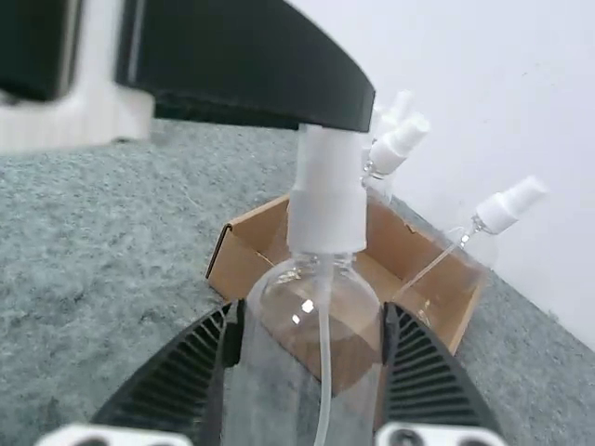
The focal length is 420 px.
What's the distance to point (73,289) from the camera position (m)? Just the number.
0.248

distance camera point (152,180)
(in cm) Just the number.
35.8

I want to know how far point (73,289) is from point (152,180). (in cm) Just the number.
13.4

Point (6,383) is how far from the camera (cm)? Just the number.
19.5

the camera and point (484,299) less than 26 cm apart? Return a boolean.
False

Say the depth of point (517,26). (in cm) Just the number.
41.2

